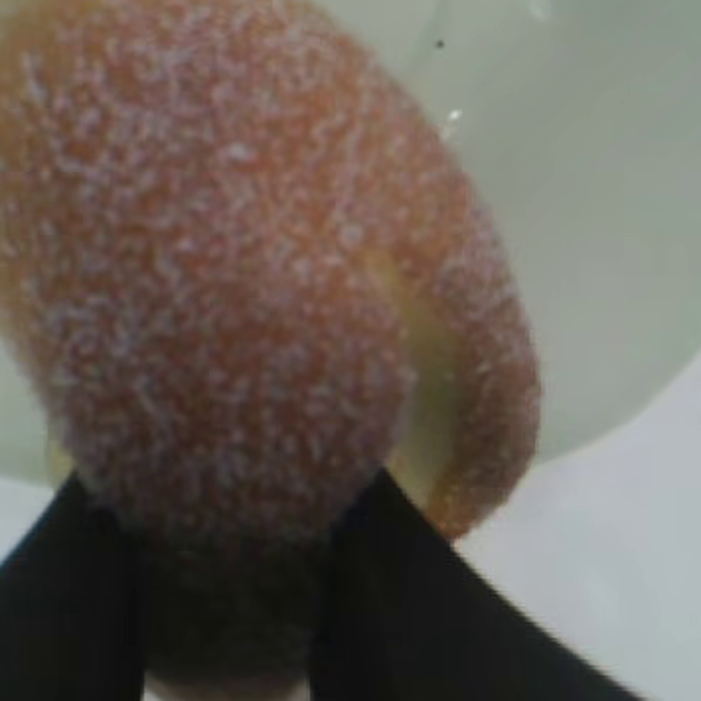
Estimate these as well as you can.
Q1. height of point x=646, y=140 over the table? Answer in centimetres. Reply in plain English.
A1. Point x=646, y=140 is 3.1 cm above the table.

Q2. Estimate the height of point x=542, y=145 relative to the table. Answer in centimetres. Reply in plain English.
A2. Measured up from the table, point x=542, y=145 is at 1.7 cm.

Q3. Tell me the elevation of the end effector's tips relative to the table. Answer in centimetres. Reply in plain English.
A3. The tool tip's height over the table is 10.5 cm.

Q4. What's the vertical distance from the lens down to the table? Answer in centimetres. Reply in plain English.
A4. The lens's height over the table is 21.4 cm.

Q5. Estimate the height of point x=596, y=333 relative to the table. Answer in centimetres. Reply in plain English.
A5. Point x=596, y=333 is 4.2 cm above the table.

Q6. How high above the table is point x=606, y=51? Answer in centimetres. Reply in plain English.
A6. Relative to the table, the height of point x=606, y=51 is 1.8 cm.

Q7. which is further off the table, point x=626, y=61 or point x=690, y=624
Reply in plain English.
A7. The one that's higher is point x=626, y=61.

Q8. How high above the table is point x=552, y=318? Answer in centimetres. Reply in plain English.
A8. Relative to the table, the height of point x=552, y=318 is 3.7 cm.

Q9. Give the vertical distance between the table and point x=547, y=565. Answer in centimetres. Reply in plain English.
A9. Measured up from the table, point x=547, y=565 is at 0.0 cm.

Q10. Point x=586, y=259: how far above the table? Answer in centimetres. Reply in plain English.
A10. Measured up from the table, point x=586, y=259 is at 3.5 cm.

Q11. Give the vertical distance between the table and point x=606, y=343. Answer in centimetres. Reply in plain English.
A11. Point x=606, y=343 is 4.4 cm above the table.

